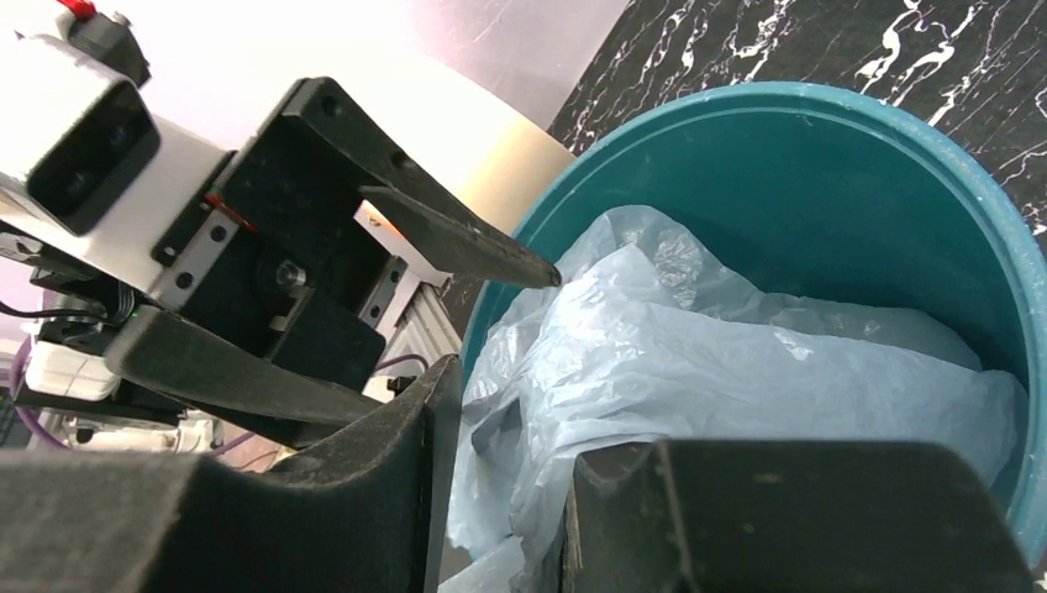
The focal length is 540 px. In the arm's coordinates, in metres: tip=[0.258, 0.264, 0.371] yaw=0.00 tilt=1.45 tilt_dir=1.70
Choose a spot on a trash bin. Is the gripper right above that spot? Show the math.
Trash bin: pixel (837, 203)
Where the gripper would land: (886, 501)
Offset right in the picture ~ 0.071 m (as if seen from straight overhead; perspective puts the point's pixel left of the landing spot)
Offset up in the picture ~ 0.096 m
Picture right, in the arm's axes = (cos(yaw), sin(yaw)) = (cos(0.00), sin(0.00)) = (1.000, 0.000)
Picture up, in the arm's axes = (-sin(yaw), cos(yaw)) = (0.000, 1.000)
Move = offset right * picture right + offset up * picture up = 0.071 * (1.000, 0.000) + 0.096 * (0.000, 1.000) = (0.071, 0.096) m
Target = tip + move = (0.258, 0.264) + (0.071, 0.096) = (0.329, 0.360) m
Length of the move = sqrt(0.071**2 + 0.096**2) = 0.119 m
Lined up (within 0.02 m)? 0.119 >= 0.02, so no
